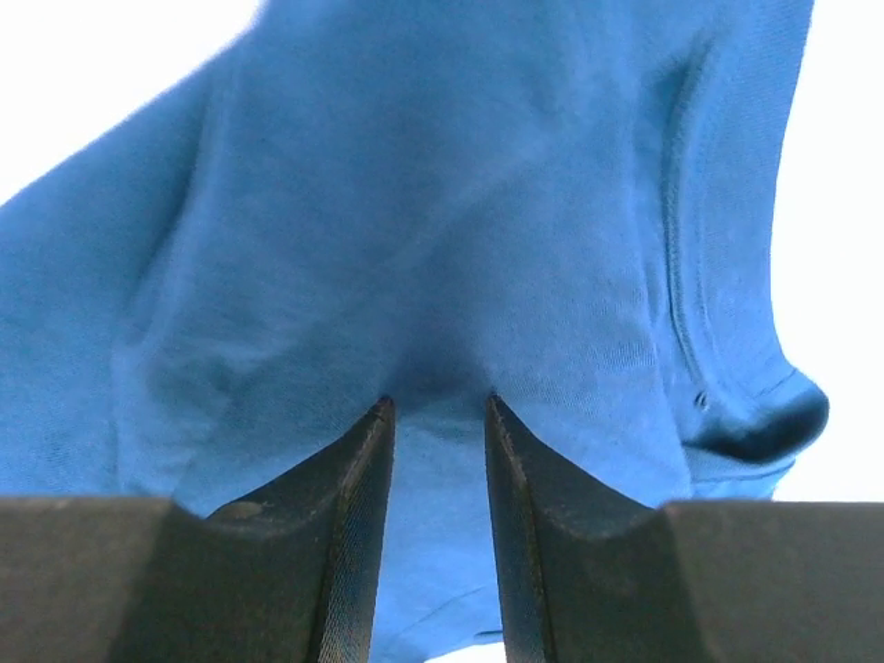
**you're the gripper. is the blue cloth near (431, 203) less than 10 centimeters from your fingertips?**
Yes

